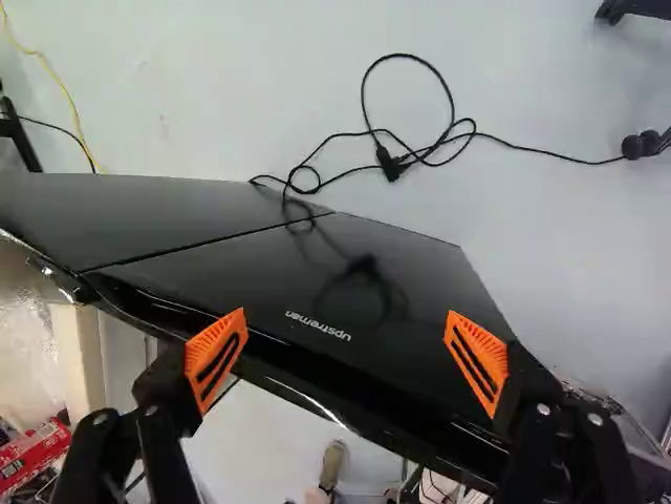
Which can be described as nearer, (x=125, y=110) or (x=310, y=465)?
(x=125, y=110)

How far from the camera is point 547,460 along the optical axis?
8.6 centimetres

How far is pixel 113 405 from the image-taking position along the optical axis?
1.139ft

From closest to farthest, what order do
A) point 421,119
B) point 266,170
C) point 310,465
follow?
point 421,119
point 266,170
point 310,465

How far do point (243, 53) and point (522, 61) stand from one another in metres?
0.96

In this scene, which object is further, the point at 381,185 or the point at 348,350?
the point at 381,185

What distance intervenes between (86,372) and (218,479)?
6.598ft

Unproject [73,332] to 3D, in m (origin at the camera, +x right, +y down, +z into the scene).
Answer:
(-0.303, 0.077, 0.271)

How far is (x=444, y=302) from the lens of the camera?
35.2cm

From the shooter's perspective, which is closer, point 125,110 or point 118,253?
point 118,253

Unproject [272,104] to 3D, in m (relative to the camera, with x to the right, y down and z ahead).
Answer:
(-0.283, -0.611, 0.959)

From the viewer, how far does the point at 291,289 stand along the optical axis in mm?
297

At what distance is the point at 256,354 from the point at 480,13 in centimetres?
106.5

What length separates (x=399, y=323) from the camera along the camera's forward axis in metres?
0.27

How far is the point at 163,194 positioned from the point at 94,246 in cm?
30.0

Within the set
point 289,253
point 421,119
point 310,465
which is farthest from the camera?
point 310,465

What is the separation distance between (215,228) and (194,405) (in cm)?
38.0

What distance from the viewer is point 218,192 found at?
70.9cm

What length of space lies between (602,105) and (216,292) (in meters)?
1.08

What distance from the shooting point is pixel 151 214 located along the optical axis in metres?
0.42

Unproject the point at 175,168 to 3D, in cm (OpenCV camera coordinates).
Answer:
(-79.7, -44.3, 116.4)

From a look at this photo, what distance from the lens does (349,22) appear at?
0.82 metres

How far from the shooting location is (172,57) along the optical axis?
1.03 m
